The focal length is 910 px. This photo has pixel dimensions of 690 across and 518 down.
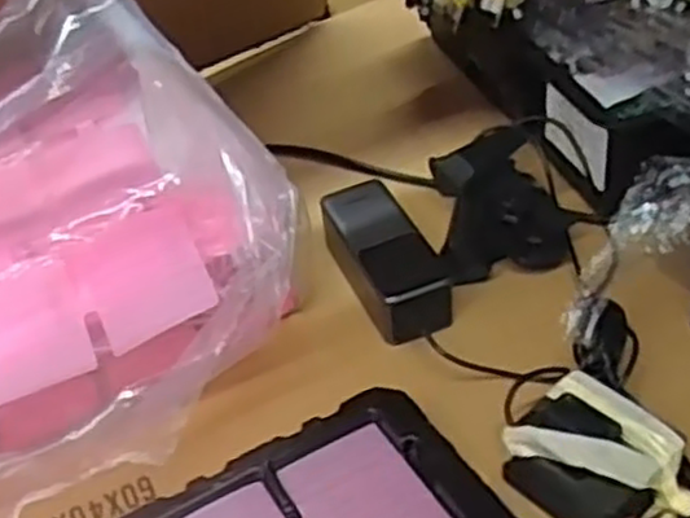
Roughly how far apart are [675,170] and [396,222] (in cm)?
19.2

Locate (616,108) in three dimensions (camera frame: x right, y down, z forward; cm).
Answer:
(19.5, -10.9, 68.4)

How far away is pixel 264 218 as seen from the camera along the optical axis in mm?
563

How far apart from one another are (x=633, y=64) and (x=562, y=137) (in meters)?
0.08

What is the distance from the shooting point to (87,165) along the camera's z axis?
0.61 meters

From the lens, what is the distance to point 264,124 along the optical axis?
0.88 metres

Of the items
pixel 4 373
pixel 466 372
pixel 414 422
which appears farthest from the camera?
pixel 466 372

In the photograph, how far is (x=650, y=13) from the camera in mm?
656

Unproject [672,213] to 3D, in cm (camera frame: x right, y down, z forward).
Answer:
(20.4, -2.9, 59.8)

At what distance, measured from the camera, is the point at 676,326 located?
0.64m

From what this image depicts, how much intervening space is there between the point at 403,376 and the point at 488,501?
0.13 m

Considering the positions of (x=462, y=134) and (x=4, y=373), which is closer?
(x=4, y=373)

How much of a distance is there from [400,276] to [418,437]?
154mm

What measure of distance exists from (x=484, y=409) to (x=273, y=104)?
412 mm

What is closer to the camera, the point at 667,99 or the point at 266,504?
the point at 266,504

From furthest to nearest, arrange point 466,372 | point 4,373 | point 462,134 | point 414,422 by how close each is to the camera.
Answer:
point 462,134, point 466,372, point 414,422, point 4,373

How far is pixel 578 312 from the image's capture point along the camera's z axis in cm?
60.0

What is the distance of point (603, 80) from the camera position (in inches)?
27.48

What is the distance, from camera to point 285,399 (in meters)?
0.65

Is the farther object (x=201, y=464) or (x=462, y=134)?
(x=462, y=134)

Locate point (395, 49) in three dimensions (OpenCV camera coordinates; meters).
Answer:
(0.048, -0.204, 0.903)

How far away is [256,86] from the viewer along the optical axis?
3.022 ft
